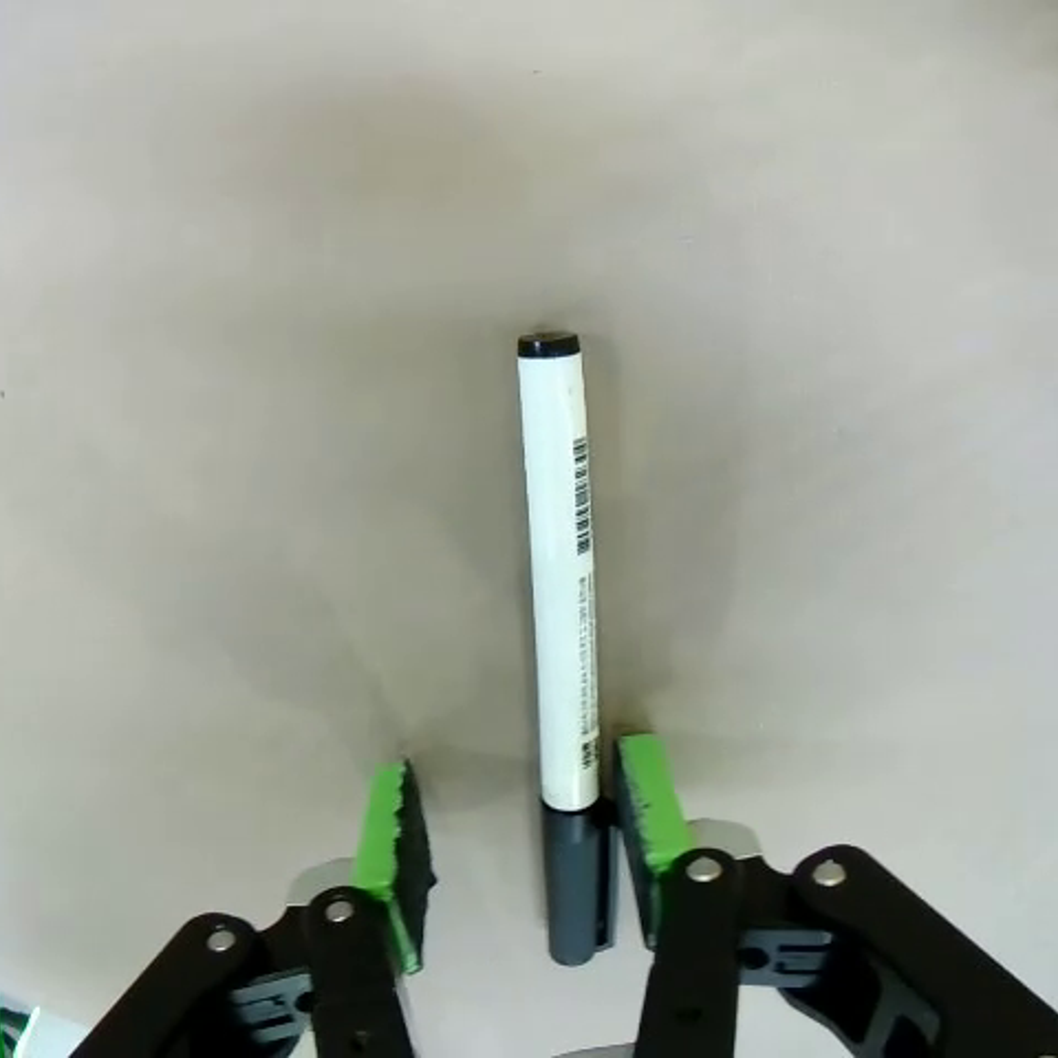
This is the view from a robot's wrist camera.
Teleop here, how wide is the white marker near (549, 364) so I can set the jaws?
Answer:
roughly 10mm
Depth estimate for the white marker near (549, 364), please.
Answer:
roughly 119mm
